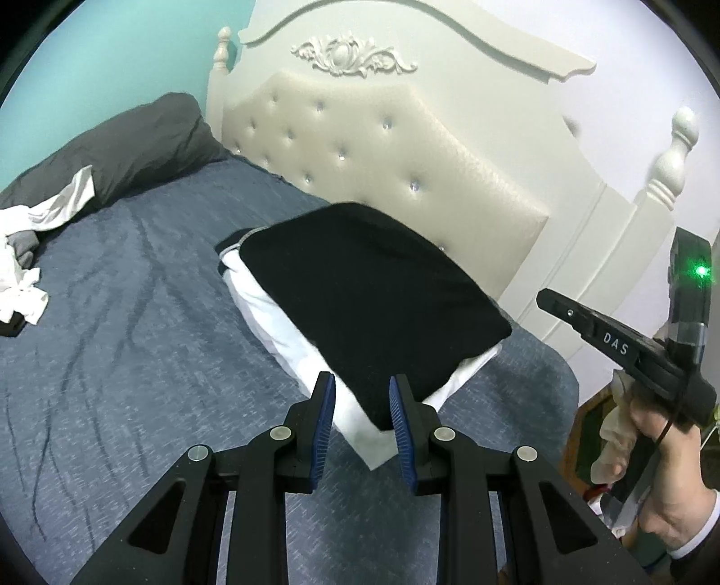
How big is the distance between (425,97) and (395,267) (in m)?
0.370

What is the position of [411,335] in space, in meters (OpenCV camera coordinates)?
(0.047, 0.027, 0.253)

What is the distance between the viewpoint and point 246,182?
68.8cm

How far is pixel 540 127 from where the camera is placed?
0.309 metres

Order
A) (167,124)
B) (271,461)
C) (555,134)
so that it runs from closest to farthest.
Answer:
(271,461)
(555,134)
(167,124)

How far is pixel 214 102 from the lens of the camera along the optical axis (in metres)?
0.780

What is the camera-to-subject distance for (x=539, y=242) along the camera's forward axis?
409 millimetres

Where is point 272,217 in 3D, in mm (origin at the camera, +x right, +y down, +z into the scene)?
(-200, -201, 590)

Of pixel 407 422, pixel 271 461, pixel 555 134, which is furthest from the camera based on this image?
pixel 555 134

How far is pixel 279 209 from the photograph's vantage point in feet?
2.017

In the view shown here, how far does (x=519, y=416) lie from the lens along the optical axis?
13.02 inches

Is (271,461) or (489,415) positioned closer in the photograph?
(271,461)

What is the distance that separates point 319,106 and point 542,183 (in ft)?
1.690

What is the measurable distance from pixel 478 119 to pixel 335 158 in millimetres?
336

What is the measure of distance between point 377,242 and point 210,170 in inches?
28.43

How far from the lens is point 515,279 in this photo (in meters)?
0.473

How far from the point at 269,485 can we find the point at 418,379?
0.635 feet

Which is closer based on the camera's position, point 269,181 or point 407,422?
point 407,422

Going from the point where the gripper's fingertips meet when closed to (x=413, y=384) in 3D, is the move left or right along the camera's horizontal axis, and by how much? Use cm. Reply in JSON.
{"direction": "right", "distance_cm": 4.7}

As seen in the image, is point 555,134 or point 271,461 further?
point 555,134

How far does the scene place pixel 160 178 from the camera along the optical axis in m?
0.621

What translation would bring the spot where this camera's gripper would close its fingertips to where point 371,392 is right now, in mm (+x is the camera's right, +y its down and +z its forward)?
(11, 42, 107)

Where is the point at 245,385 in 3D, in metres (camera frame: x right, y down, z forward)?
(-0.146, 0.102, 0.320)

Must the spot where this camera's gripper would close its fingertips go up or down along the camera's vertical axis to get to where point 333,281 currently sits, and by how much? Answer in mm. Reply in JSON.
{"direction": "up", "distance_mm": 61}

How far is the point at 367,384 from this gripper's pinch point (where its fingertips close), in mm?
115

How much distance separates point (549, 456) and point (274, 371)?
0.417 meters

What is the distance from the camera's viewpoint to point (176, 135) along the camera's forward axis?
0.578 meters
